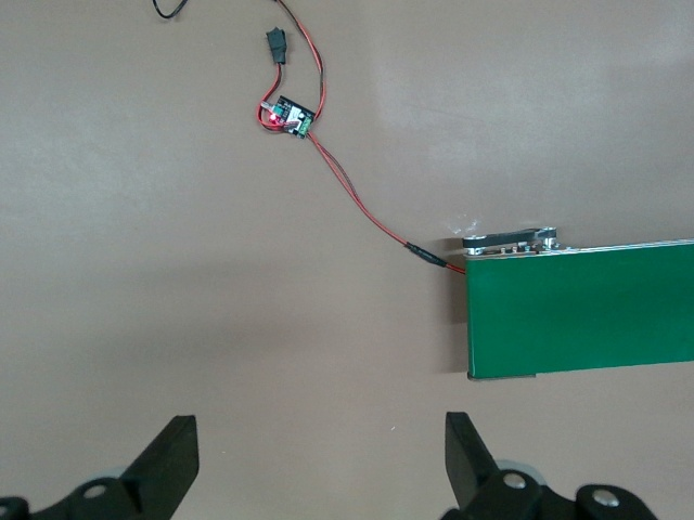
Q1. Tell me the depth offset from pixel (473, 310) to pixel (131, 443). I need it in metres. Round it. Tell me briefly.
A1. The gap is 0.11 m.

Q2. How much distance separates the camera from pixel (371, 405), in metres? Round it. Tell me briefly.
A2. Close to 0.60 m.

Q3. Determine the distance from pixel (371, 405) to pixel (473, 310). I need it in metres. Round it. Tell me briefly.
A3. It's about 0.21 m.

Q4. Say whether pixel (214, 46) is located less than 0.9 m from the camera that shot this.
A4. yes

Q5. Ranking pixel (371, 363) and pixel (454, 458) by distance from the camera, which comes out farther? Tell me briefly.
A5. Pixel (371, 363).

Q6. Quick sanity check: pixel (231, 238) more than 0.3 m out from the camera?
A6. yes

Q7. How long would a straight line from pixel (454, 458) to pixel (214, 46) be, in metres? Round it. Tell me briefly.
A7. My estimate is 0.54 m.

